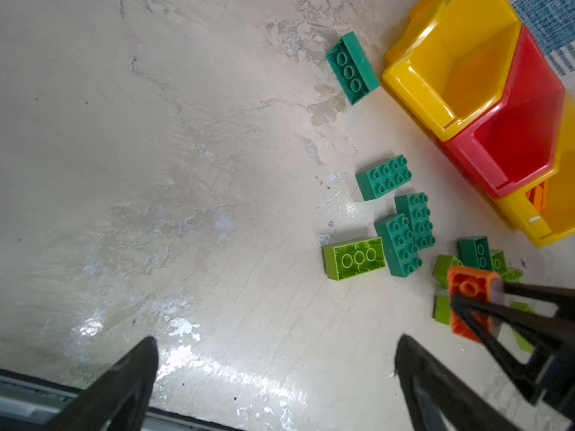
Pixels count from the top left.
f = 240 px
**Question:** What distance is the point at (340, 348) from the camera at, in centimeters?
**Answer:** 26.3 cm

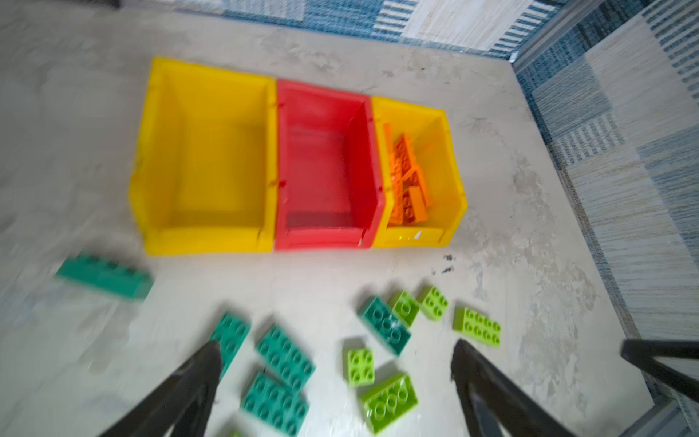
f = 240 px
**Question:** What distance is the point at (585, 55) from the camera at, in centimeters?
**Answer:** 52.3 cm

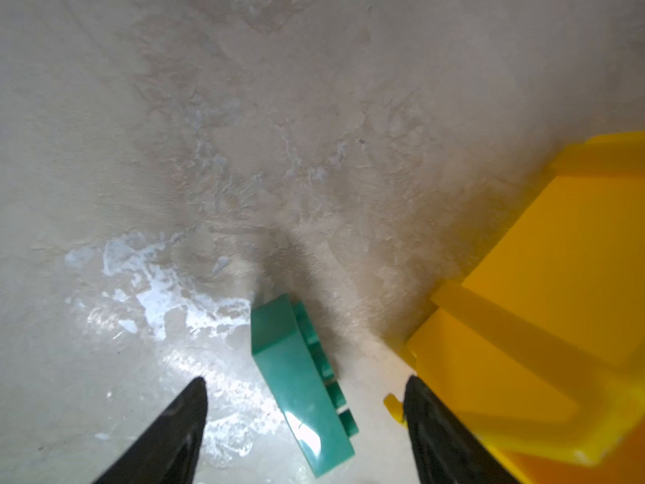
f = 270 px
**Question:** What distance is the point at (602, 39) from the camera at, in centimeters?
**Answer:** 14.6 cm

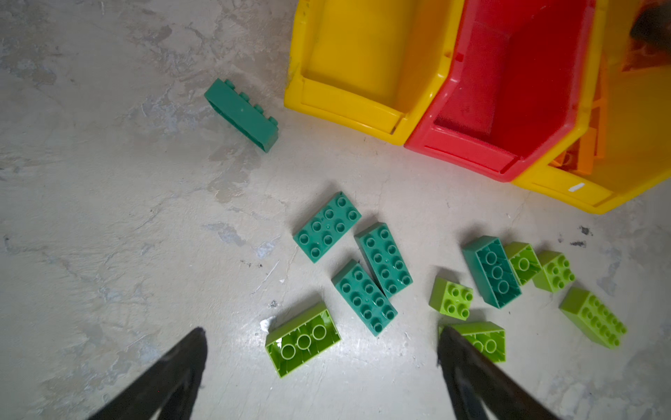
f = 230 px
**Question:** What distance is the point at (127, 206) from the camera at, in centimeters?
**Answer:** 21.8 cm

